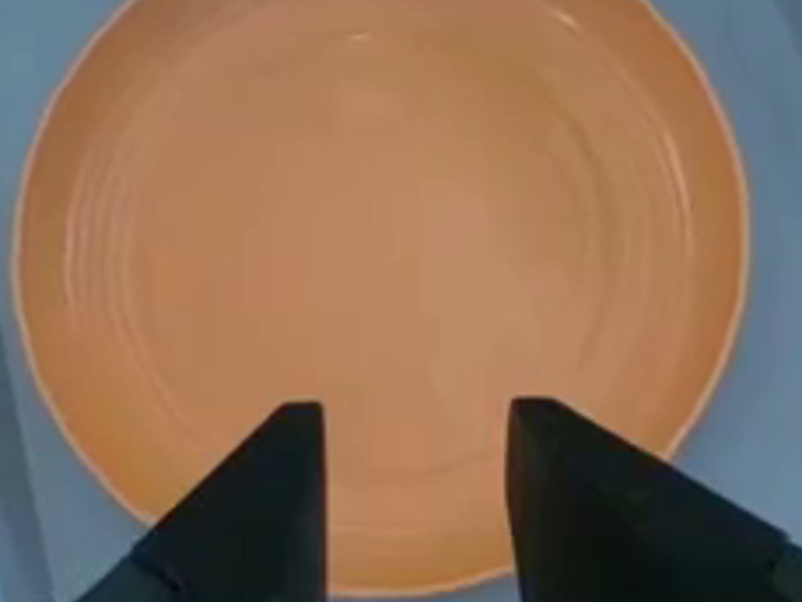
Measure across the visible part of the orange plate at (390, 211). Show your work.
Physical size ≈ 24.9 cm
Edges: (49, 108), (720, 373)
Size in the image = √((720 − 49)² + (373 − 108)²) = 721 px
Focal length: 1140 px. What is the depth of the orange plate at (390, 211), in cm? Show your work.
Distance = focal length × physical size ÷ size in the image = 1140 × 24.9 ÷ 721 = 39.4 cm
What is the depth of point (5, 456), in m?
0.401
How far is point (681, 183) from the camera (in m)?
0.386
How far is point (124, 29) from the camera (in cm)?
42.3
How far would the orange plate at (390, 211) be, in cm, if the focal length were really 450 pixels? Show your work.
Distance = focal length × physical size ÷ size in the image = 450 × 24.9 ÷ 721 = 15.5 cm
